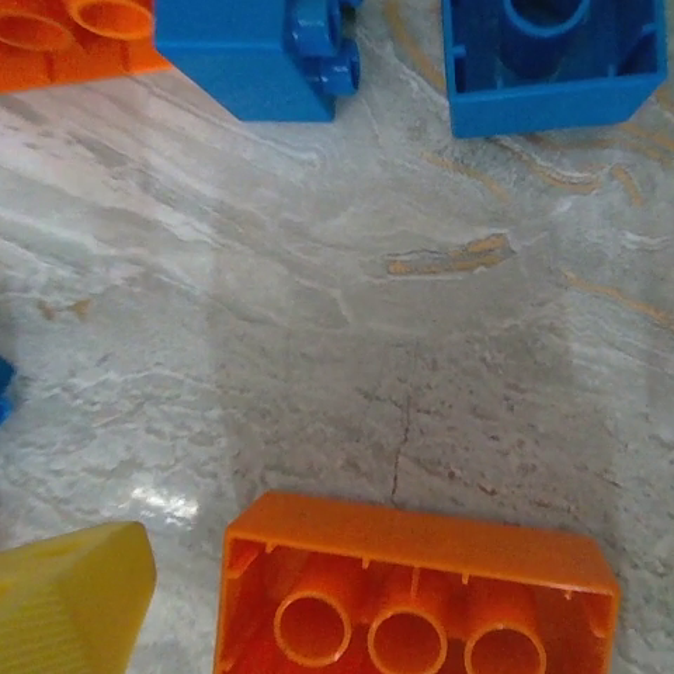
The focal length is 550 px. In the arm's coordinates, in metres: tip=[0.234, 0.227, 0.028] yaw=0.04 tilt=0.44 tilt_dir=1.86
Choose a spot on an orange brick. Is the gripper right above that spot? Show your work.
Orange brick: at (417, 569)
Spot straight below the gripper: (418, 545)
Offset right in the image ≈ 0.000 m
Offset up in the image ≈ -0.004 m
Image right, in the arm's axes = (cos(yaw), sin(yaw)) = (cos(0.04), sin(0.04)) = (0.999, 0.040)
Image up, in the arm's axes = (-sin(yaw), cos(yaw)) = (-0.040, 0.999)
Move = offset right * image right + offset up * image up = 0.000 * (0.999, 0.040) + (-0.004) * (-0.040, 0.999) = (0.000, -0.004) m
Target = tip + move = (0.234, 0.227) + (0.000, -0.004) = (0.234, 0.223) m
Length of the move = sqrt(0.000^2 + (-0.004)^2) = 0.004 m
Lined up (within 0.02 m)? 0.004 < 0.02, so yes
